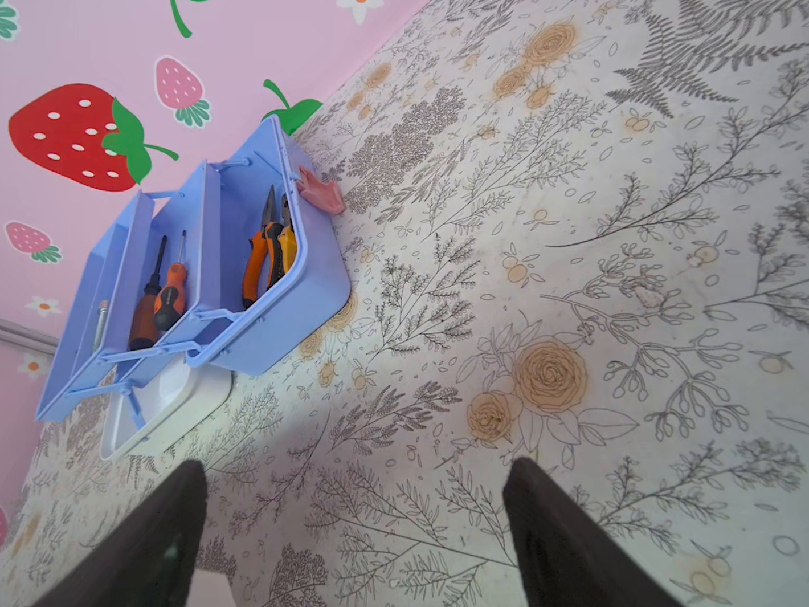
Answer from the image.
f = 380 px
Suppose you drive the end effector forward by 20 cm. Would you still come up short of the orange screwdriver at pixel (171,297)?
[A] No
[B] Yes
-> B
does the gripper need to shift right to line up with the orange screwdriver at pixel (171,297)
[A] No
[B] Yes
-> A
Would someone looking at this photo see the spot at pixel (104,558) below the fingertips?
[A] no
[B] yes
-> B
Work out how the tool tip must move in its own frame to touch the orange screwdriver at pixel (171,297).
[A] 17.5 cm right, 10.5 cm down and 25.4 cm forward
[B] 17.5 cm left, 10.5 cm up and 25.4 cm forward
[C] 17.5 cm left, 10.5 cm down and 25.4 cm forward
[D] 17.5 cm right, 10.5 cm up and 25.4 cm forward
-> C
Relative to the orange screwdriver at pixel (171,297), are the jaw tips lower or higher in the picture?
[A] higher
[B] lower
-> B
